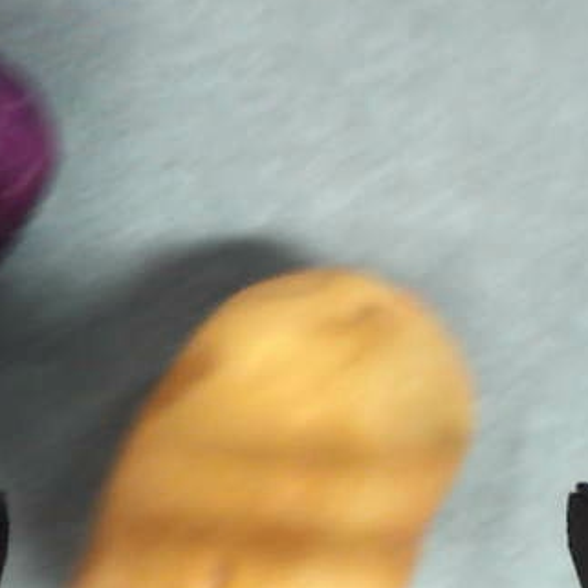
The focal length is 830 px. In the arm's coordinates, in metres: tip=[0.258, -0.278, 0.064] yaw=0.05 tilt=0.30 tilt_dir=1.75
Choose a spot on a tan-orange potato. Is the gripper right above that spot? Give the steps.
Tan-orange potato: pixel (273, 504)
Going straight down, the gripper lands at: (290, 515)
Error right in the picture: about -0.003 m
Error up in the picture: about 0.002 m
Picture right, in the arm's axes = (cos(yaw), sin(yaw)) = (cos(0.05), sin(0.05)) = (0.999, 0.050)
Picture up, in the arm's axes = (-sin(yaw), cos(yaw)) = (-0.050, 0.999)
Move = error right * picture right + error up * picture up = -0.003 * (0.999, 0.050) + 0.002 * (-0.050, 0.999) = (-0.003, 0.002) m
Goal = tip + move = (0.258, -0.278) + (-0.003, 0.002) = (0.255, -0.276) m
Distance to move = sqrt((-0.003)^2 + 0.002^2) = 0.004 m
Lined up (within 0.02 m)? 0.004 < 0.02, so yes
